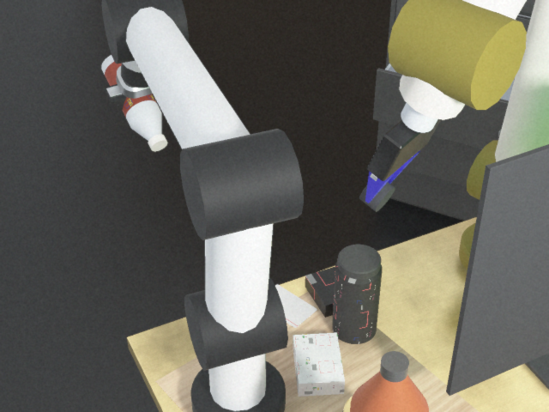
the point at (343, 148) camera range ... 3.01 metres
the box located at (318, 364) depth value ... 1.38 metres
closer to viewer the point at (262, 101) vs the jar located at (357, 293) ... the jar located at (357, 293)
